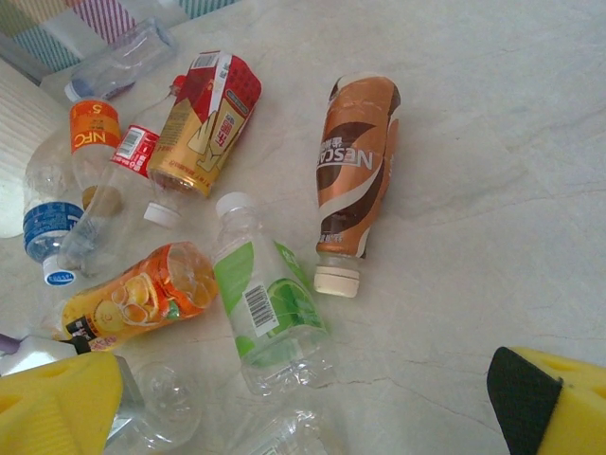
Question: Quick check: how far is the orange fruit-label bottle at (133, 299) from the surface at (403, 282)? Give it in centimetres.
Answer: 21.2

Question: what is distance of the orange fruit-label bottle at (133, 299) to the camera
Give it in centimetres.
Answer: 29.9

Question: Is the surface at (67, 59) nearer than 100 cm to the camera or not?
Answer: yes

Question: distance camera the surface at (581, 331)
Give it in centimetres.
Answer: 21.2

